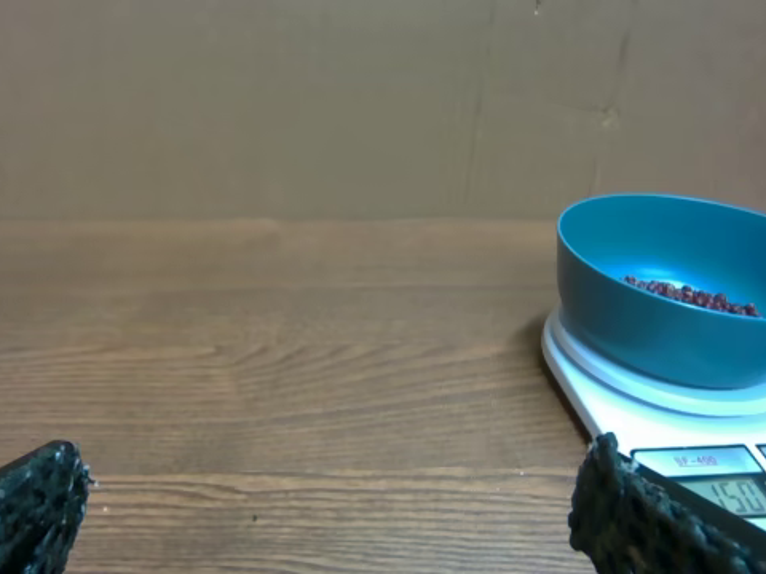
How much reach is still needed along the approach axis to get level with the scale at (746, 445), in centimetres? 15 cm.
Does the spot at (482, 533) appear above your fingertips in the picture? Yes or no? No.
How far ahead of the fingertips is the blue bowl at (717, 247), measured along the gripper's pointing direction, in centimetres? 28 cm.
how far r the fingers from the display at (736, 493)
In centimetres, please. 27 cm.
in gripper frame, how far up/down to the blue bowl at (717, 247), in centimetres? 7 cm down.
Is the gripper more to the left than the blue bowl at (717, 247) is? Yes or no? Yes.
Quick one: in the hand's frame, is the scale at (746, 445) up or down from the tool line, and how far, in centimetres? 13 cm down.
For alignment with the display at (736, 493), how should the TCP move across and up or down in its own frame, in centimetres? 20 cm right, 14 cm down.
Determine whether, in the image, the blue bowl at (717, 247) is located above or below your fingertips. Above.
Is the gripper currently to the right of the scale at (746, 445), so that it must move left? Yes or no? No.
